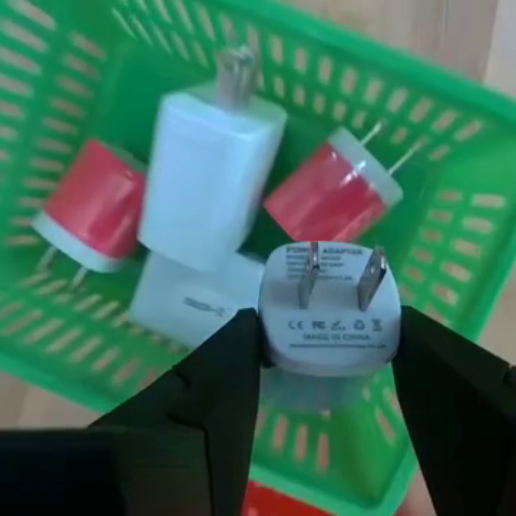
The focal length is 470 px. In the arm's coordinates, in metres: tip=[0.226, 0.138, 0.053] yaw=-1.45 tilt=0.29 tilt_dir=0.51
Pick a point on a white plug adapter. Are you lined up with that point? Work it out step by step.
White plug adapter: pixel (331, 307)
Going straight down, the gripper lands at: (338, 334)
Offset right in the picture ≈ -0.001 m
Offset up in the picture ≈ 0.009 m
Picture right, in the arm's axes = (cos(yaw), sin(yaw)) = (cos(-1.45), sin(-1.45)) = (0.121, -0.993)
Picture up, in the arm's axes = (-sin(yaw), cos(yaw)) = (0.993, 0.121)
Move = offset right * picture right + offset up * picture up = -0.001 * (0.121, -0.993) + 0.009 * (0.993, 0.121) = (0.009, 0.002) m
Goal = tip + move = (0.226, 0.138) + (0.009, 0.002) = (0.235, 0.140) m
Length of the move = sqrt(0.009^2 + 0.002^2) = 0.009 m
Lined up (within 0.02 m)? 0.009 < 0.02, so yes
